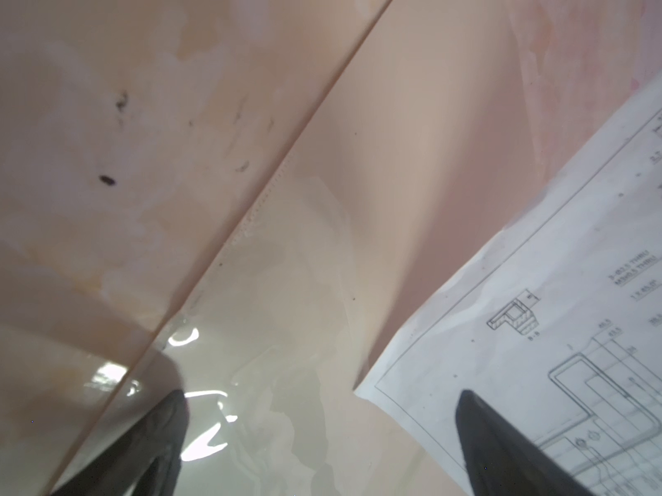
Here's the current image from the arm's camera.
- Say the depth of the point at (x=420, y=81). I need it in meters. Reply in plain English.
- 0.134 meters from the camera.
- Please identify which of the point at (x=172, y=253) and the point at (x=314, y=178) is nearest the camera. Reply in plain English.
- The point at (x=172, y=253) sits closer.
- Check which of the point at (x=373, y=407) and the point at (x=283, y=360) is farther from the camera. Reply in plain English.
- It would be the point at (x=373, y=407).
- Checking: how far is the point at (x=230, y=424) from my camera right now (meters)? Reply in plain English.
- Around 0.117 meters.
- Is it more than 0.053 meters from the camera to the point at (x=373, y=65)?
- Yes.
